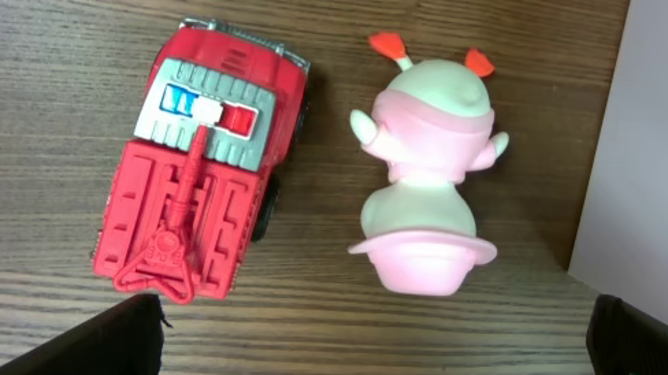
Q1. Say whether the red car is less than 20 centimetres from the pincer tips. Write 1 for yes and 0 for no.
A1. 1

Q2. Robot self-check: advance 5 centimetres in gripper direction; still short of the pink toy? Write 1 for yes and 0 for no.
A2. 1

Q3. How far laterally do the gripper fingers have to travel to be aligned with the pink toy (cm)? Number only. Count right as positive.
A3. +2.0

